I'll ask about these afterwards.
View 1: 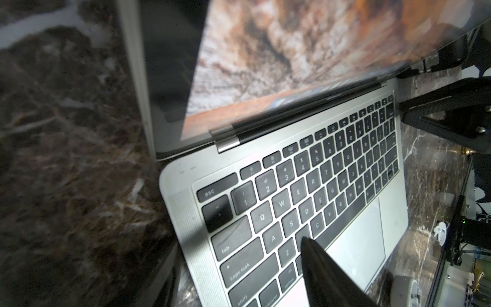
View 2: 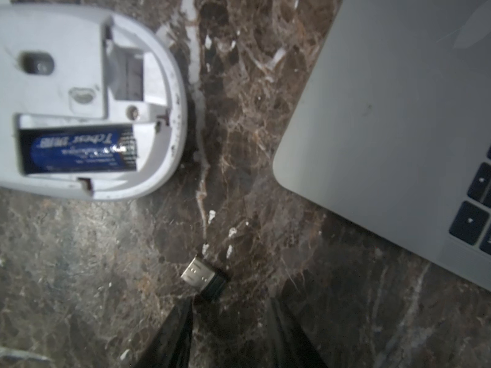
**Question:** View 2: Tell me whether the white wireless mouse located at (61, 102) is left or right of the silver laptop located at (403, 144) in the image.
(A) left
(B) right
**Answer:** (A)

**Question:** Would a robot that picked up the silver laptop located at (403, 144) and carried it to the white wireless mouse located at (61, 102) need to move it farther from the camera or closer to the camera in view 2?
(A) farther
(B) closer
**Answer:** (B)

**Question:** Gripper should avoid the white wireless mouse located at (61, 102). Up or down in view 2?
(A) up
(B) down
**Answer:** (B)

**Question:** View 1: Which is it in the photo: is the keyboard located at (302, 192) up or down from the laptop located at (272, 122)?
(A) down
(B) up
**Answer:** (A)

